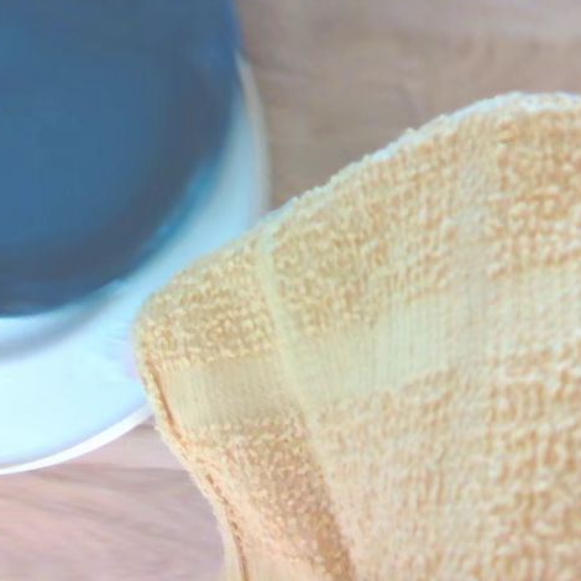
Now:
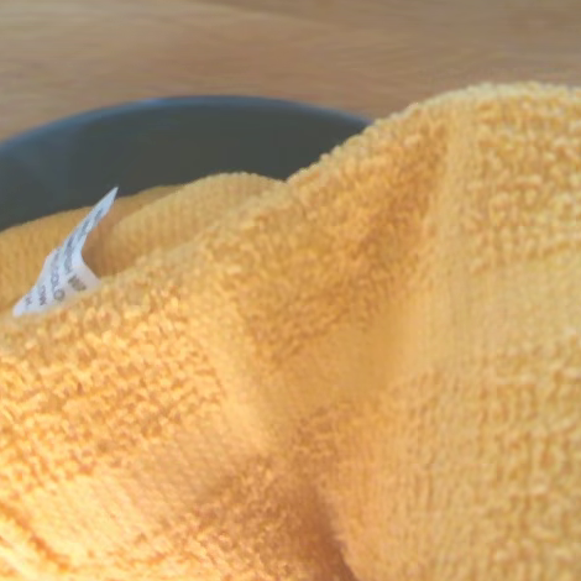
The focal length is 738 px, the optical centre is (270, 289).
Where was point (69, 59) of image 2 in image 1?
out of view
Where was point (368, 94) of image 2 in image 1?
out of view
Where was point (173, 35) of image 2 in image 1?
out of view
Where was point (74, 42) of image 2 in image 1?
out of view
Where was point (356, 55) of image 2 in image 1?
out of view
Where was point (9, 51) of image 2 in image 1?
out of view
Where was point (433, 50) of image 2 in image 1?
out of view
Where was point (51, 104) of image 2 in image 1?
out of view
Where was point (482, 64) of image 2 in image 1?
out of view
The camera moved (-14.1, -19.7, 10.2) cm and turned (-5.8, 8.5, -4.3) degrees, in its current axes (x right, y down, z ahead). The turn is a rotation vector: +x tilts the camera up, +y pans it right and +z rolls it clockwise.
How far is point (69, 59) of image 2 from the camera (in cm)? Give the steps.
Same point in image 1: out of view, so can't triangulate
Depth by eye ≈ 18.8 cm
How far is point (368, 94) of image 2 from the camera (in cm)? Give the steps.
Same point in image 1: out of view, so can't triangulate
Depth by eye ≈ 19.9 cm
